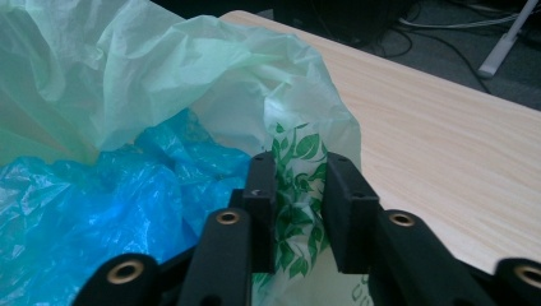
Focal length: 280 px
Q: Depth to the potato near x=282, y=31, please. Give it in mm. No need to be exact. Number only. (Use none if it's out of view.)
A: none
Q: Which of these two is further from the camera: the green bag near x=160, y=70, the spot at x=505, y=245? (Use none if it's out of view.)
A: spot at x=505, y=245
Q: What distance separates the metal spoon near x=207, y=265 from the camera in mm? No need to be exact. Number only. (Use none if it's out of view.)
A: none
